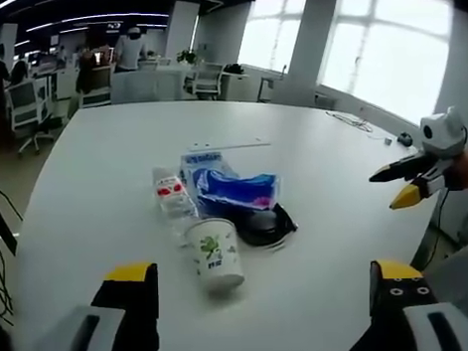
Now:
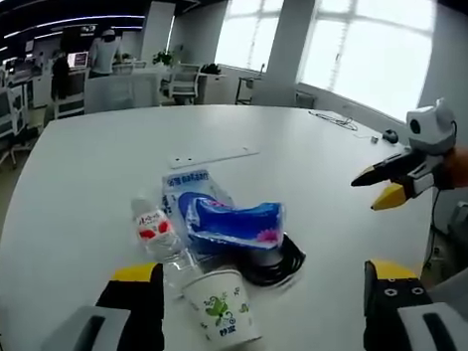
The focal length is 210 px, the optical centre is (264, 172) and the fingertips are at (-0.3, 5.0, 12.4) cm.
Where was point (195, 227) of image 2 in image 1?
[204, 191]
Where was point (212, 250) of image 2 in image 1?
[215, 210]
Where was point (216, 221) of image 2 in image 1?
[221, 188]
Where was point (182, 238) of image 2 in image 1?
[193, 200]
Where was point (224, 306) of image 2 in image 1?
[215, 245]
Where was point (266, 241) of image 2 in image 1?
[260, 204]
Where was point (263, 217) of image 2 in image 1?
[261, 186]
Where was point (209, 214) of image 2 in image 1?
[217, 182]
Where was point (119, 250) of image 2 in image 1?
[137, 215]
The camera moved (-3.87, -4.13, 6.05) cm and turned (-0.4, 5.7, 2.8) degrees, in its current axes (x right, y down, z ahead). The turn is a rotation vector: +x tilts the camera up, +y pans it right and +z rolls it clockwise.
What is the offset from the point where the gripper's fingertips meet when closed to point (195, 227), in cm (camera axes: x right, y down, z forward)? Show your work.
Same point in image 1: (204, 191)
Lens distortion: too large to triangulate
Depth by eye ≈ 27.7 cm
Right of the camera ≈ -9.7 cm
Down from the camera ≈ 7.7 cm
Offset = (right, down, depth) - fingertips = (-9.7, 7.7, 27.7) - (-0.3, 5.0, 12.4) = (-9.4, 2.7, 15.3) cm
Between the fingers? no
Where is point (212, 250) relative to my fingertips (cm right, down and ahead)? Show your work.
Same point in image 1: (215, 210)
Lens distortion: too large to triangulate
Depth by eye ≈ 26.8 cm
Right of the camera ≈ -7.1 cm
Down from the camera ≈ 10.6 cm
Offset = (right, down, depth) - fingertips = (-7.1, 10.6, 26.8) - (-0.3, 5.0, 12.4) = (-6.8, 5.6, 14.4) cm
Between the fingers? no
